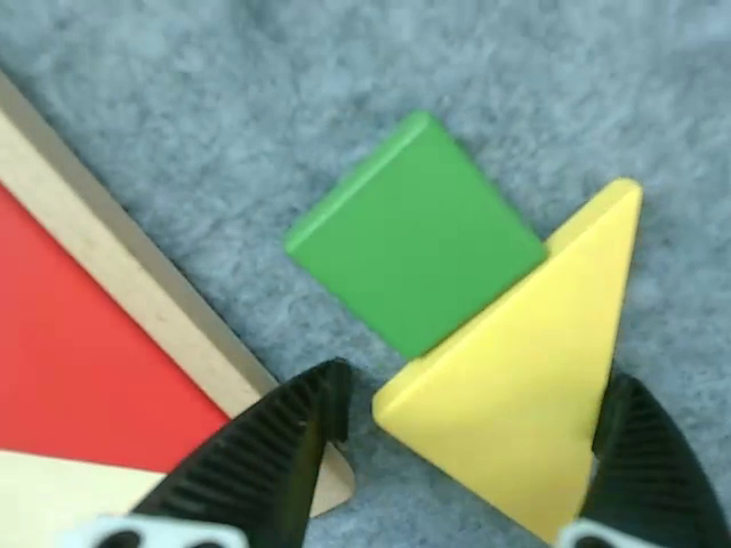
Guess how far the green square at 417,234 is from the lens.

91 millimetres

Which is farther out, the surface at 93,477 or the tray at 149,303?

the surface at 93,477

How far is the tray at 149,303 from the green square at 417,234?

53 millimetres

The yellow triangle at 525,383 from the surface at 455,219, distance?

39 millimetres

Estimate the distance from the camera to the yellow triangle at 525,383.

105 millimetres

